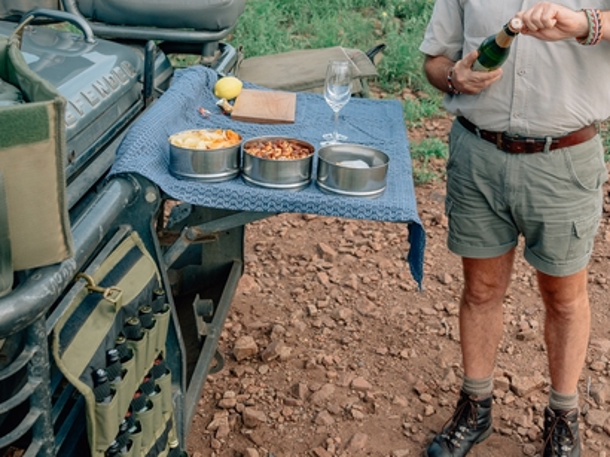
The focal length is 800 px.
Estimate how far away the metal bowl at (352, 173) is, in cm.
221.5
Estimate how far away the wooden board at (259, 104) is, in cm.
278.9
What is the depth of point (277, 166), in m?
2.230
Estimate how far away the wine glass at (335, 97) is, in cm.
266.0
